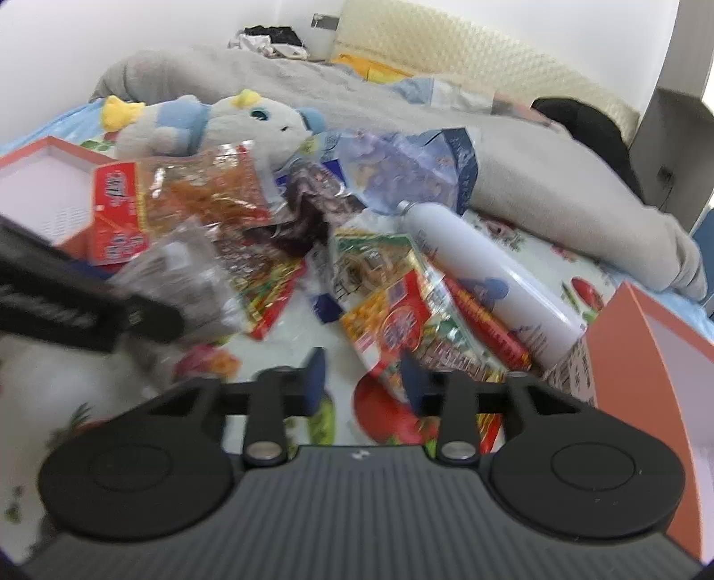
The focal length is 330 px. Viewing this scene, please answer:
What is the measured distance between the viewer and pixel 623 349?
0.538ft

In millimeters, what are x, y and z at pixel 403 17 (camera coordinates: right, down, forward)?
(221, -1392, 1377)

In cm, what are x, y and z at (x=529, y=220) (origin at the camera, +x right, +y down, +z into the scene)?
(26.9, -8.9, 48.0)

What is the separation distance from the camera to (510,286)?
27.1cm

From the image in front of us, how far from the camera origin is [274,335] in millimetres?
223

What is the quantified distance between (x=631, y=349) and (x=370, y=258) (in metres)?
0.205

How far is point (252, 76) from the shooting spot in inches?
19.63

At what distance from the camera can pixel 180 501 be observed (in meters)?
0.038

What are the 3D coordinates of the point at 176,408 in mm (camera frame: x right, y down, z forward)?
(-48, 34, 70)

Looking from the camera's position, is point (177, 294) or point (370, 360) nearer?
point (177, 294)

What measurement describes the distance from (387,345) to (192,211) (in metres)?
0.190

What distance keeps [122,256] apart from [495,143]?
2.026ft

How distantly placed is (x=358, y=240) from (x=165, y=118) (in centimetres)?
25.0

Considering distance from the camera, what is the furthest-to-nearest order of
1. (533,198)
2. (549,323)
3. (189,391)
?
1. (533,198)
2. (549,323)
3. (189,391)

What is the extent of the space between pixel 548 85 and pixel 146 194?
74.16 inches

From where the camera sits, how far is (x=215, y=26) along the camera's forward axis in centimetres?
118.0

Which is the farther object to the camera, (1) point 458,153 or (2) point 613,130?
(2) point 613,130

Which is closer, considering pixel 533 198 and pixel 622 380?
pixel 622 380

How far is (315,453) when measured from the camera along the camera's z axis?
5.4 centimetres

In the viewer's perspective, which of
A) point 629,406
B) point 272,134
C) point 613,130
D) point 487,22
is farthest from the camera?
point 487,22

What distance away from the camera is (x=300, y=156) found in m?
0.346

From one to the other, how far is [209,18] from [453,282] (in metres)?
1.702

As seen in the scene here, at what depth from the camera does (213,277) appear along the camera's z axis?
16.3cm
